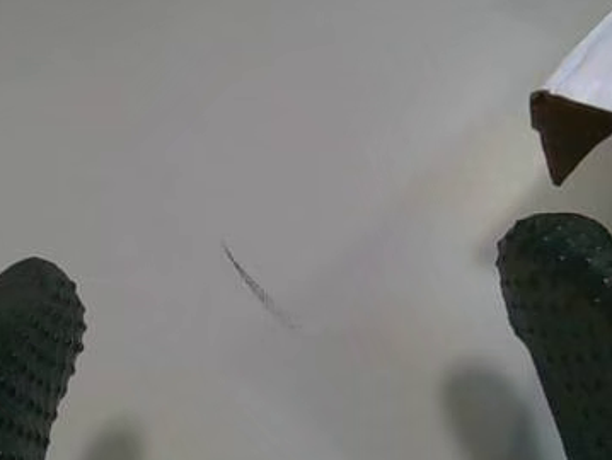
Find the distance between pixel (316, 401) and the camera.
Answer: approximately 14.3 centimeters
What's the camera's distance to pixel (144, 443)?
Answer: approximately 14.3 centimeters
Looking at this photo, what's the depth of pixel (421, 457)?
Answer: approximately 12.9 centimeters
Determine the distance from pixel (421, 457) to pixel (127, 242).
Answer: approximately 10.2 centimeters
